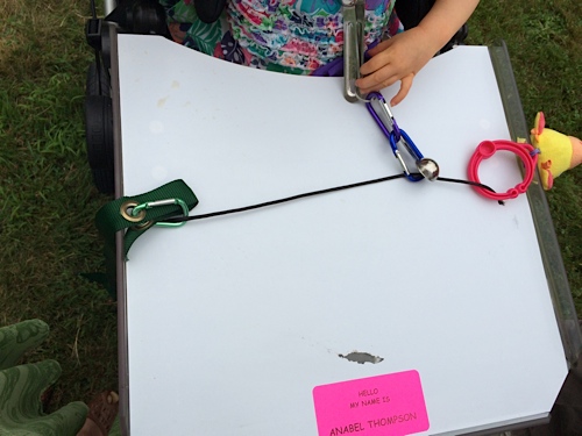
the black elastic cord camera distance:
759 millimeters
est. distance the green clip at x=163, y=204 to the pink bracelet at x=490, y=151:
318 millimeters
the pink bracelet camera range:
799 millimeters
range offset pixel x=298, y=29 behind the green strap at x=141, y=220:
143 millimeters
